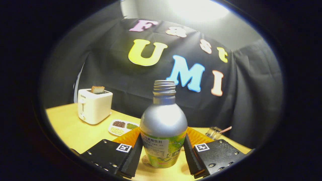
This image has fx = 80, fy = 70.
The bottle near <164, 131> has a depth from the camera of 81 millimeters.
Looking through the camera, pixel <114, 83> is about 561 millimeters away.
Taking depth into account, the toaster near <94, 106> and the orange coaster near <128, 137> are 285 millimeters apart.
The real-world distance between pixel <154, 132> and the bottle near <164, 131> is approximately 11 millimeters.
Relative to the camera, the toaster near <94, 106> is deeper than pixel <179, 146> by 161 millimeters.
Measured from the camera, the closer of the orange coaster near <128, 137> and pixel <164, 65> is the orange coaster near <128, 137>.
